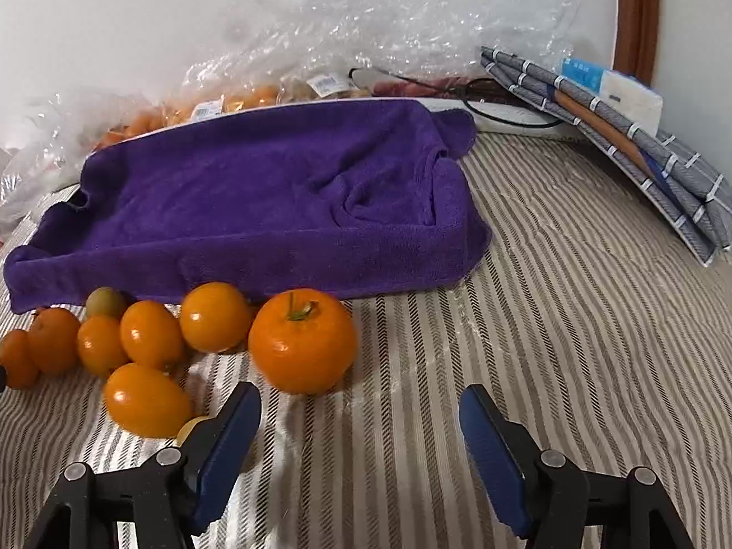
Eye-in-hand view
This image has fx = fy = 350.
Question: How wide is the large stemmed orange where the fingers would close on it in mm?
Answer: Approximately 42 millimeters

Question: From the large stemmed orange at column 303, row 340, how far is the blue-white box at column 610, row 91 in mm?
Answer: Approximately 388 millimeters

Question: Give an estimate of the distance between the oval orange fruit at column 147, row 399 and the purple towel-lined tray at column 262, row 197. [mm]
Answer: Approximately 165 millimeters

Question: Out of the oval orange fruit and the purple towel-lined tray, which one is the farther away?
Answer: The purple towel-lined tray

